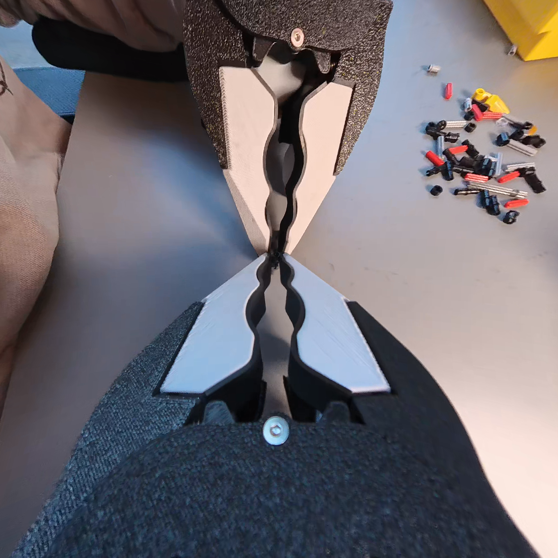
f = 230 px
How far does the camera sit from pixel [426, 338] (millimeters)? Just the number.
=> 157
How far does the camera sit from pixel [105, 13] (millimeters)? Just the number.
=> 186
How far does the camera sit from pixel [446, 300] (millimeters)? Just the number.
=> 164
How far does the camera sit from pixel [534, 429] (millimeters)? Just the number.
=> 142
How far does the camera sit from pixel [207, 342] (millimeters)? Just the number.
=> 77
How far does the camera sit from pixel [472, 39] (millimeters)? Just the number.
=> 240
